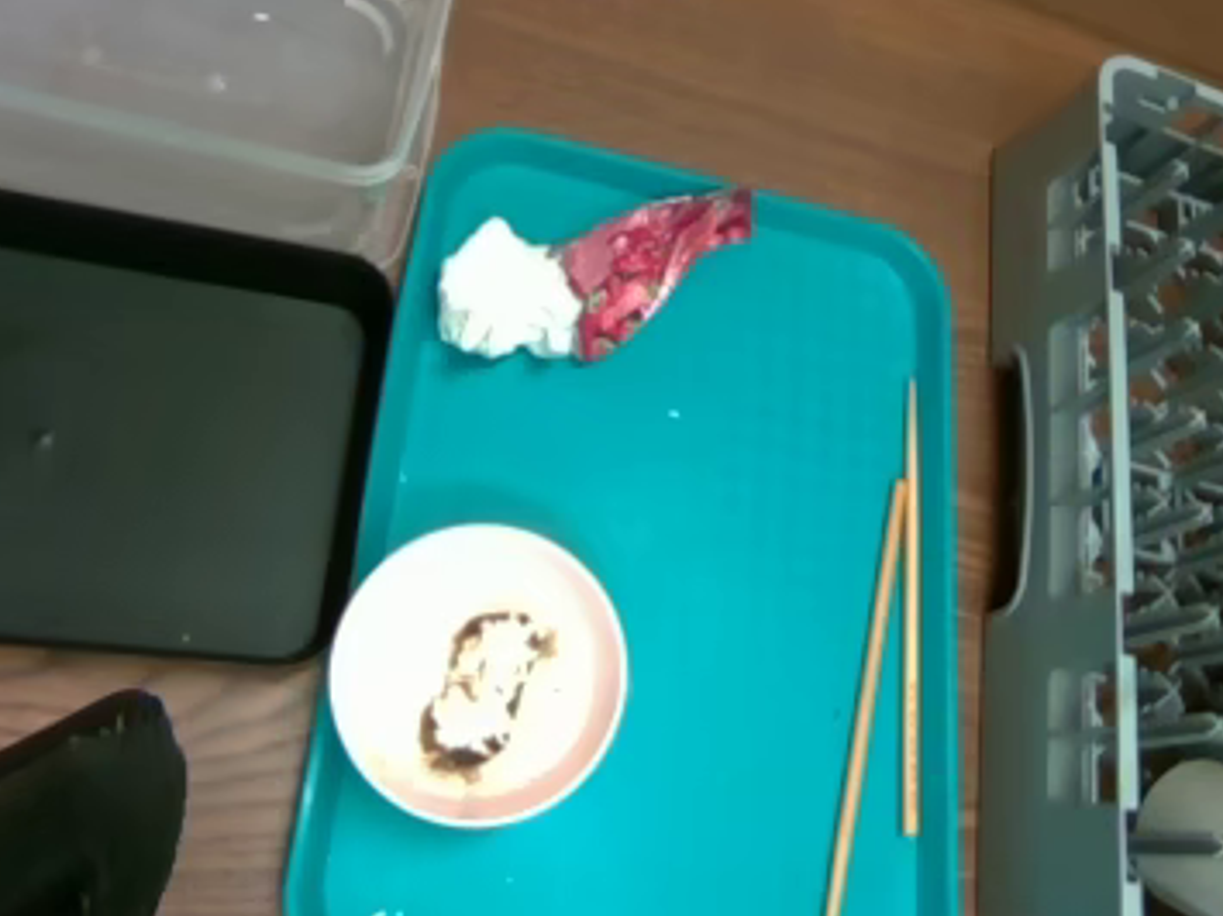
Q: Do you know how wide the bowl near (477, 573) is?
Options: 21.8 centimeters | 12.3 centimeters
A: 12.3 centimeters
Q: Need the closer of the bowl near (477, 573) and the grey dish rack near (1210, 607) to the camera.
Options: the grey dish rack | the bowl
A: the bowl
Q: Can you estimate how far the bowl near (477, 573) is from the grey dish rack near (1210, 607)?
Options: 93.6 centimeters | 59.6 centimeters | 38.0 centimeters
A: 38.0 centimeters
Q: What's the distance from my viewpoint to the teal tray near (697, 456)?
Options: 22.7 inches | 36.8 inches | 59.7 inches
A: 22.7 inches
